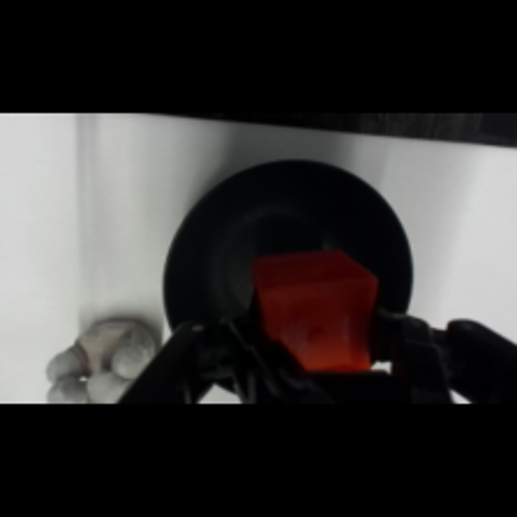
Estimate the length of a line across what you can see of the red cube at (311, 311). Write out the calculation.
Physical size ≈ 5.3 cm
Opposite edges: (259, 311), (375, 311)
Apparent size = 375 - 259 = 116 px
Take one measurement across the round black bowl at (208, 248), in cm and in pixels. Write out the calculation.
Physical size ≈ 15.7 cm
Opposite edges: (169, 249), (401, 230)
Apparent size = sqrt((401 - 169)^2 + (249 - 230)^2) = 233 px
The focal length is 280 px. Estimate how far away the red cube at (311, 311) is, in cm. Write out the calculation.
Depth = focal length * physical size / apparent size = 280 * 5.3 / 116 = 12.8 cm
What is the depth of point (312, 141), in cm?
23.1
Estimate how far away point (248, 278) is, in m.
0.245
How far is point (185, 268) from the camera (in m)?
0.203
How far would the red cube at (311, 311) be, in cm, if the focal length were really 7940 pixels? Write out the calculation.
Depth = focal length * physical size / apparent size = 7940 * 5.3 / 116 = 362.8 cm
